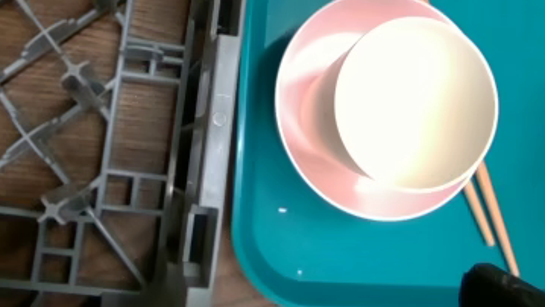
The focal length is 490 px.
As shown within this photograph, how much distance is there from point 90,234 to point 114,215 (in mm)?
16

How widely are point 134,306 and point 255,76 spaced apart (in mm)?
140

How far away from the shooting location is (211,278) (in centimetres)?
18.3

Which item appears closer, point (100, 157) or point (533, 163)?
point (100, 157)

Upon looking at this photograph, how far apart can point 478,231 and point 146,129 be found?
21.5cm

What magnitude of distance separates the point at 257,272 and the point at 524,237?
18.0 centimetres

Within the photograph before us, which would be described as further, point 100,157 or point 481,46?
point 481,46

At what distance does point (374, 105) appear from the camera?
0.724 feet

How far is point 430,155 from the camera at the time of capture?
0.23 metres

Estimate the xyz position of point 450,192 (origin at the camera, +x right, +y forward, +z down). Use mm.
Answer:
(90, 265, 19)

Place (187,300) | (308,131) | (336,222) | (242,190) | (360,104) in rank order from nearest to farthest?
(187,300) → (360,104) → (308,131) → (242,190) → (336,222)

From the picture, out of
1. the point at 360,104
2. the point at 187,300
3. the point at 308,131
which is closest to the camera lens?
the point at 187,300

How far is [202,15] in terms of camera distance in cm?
24.2

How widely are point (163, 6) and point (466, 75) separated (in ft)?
0.54

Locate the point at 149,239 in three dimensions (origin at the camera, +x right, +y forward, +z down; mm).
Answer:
(-67, 267, 46)

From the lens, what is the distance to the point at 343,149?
21.6 cm

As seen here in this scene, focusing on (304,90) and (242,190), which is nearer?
(304,90)

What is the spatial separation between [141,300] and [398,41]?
17.5 centimetres

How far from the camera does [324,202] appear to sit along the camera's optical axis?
300mm

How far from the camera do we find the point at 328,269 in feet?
0.98

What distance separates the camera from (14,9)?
0.828 ft

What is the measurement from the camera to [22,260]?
25.1 centimetres

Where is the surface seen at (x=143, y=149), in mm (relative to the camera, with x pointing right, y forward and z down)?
(-72, 269, -2)
